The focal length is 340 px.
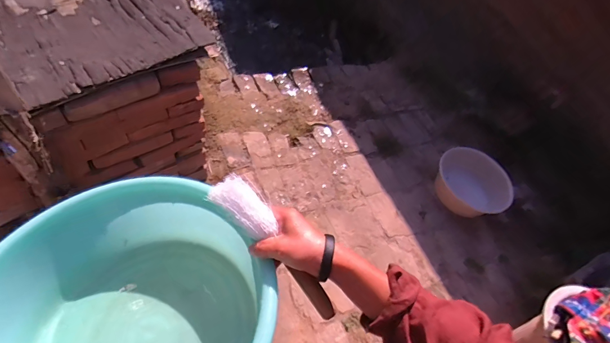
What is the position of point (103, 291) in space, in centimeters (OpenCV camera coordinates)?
(-32.4, 19.3, 54.2)

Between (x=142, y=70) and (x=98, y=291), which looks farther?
(x=142, y=70)

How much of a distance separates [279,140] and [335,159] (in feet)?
0.961

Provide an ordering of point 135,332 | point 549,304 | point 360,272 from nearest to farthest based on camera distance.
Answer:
point 360,272
point 135,332
point 549,304

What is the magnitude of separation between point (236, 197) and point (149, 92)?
2.098 feet

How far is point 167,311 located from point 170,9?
0.847 m

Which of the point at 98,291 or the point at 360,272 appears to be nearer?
the point at 360,272

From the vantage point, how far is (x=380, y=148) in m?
1.827

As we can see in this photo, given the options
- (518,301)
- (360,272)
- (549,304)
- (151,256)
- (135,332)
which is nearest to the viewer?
(360,272)

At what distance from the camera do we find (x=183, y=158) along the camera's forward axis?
1.256 m

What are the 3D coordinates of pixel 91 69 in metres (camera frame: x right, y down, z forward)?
(-0.527, -0.252, 0.833)

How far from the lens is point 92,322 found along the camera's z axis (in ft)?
1.680

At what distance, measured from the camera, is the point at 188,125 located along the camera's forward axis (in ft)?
3.572

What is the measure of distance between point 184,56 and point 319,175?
858 mm

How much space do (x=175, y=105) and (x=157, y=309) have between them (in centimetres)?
63.7

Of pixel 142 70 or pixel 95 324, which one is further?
pixel 142 70

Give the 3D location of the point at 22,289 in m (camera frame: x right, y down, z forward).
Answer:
(-0.393, 0.164, 0.469)

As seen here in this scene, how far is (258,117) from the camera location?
1.721m

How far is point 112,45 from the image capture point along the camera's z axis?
0.901 m

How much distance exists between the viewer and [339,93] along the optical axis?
2.001 metres

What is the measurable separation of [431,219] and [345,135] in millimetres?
606

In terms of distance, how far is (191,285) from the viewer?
547 mm

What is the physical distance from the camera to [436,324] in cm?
34.5
